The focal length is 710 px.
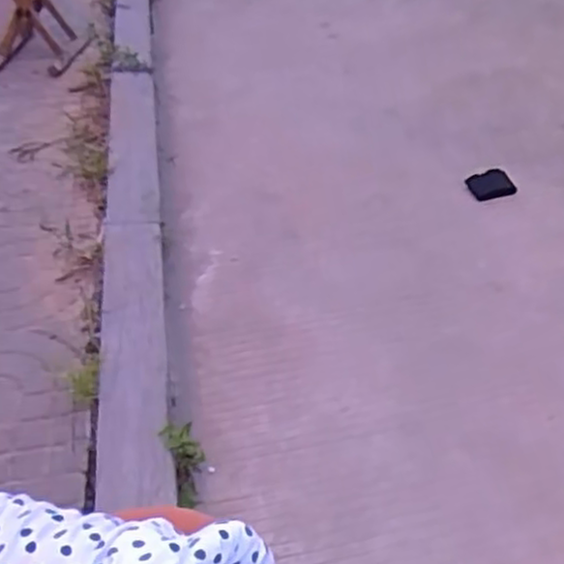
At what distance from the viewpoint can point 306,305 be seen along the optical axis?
138.4cm

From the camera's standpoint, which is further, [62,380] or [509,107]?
[509,107]

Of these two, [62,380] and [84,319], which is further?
[84,319]

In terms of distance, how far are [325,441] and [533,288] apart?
53.6cm

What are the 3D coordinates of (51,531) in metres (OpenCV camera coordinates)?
(-0.099, 0.108, 0.308)

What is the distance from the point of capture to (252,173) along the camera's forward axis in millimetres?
1791

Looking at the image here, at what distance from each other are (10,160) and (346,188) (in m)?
0.775

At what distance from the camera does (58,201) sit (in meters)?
1.525

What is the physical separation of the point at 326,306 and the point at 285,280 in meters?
0.107

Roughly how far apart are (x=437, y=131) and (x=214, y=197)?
62.0cm

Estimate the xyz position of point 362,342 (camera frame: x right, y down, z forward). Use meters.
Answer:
(0.148, 0.112, 1.311)

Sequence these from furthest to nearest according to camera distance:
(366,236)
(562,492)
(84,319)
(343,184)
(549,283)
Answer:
(343,184) > (366,236) > (549,283) > (84,319) > (562,492)

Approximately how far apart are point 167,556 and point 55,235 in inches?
45.65

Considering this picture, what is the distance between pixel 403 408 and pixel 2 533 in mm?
897

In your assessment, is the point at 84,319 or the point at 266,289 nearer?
the point at 84,319

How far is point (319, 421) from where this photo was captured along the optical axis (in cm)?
116.2

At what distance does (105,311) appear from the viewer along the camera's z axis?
1244mm

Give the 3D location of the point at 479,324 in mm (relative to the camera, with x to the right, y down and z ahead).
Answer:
(368, 79, 1322)

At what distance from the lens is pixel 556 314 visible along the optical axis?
1.287 metres

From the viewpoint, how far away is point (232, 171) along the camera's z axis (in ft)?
5.904

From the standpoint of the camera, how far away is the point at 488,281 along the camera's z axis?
4.636 feet

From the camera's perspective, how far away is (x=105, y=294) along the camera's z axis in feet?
4.193

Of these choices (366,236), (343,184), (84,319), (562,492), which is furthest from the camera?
(343,184)
